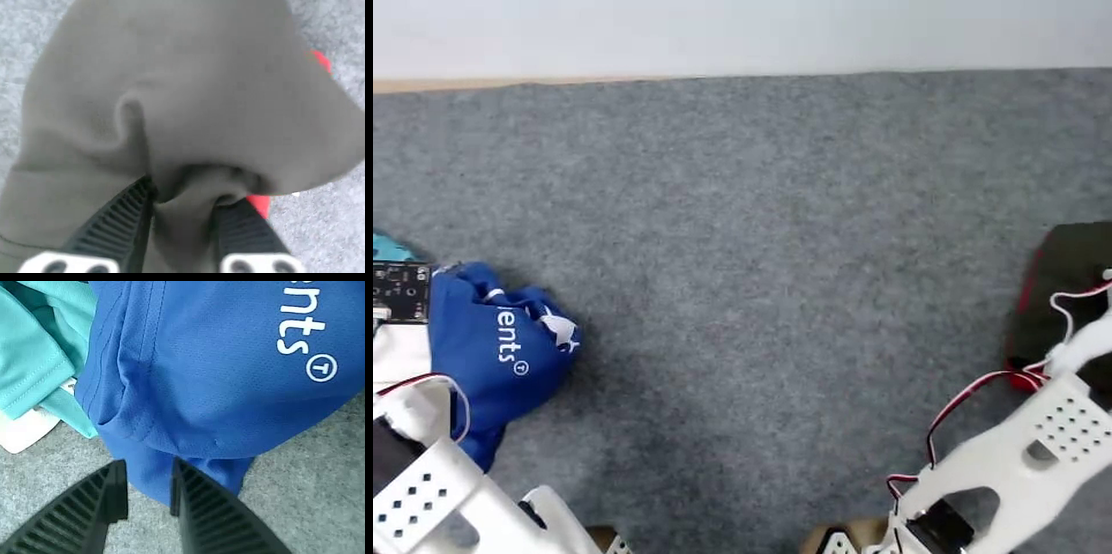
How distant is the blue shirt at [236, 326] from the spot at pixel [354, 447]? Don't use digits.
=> one hundred millimetres
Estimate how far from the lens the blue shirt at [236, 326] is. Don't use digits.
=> one hundred seventy-nine millimetres
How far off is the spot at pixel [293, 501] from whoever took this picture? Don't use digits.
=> two hundred thirty millimetres
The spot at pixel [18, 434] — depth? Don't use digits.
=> two hundred sixty-one millimetres
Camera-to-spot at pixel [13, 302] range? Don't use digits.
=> two hundred twenty-four millimetres
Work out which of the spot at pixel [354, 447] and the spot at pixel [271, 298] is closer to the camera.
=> the spot at pixel [271, 298]
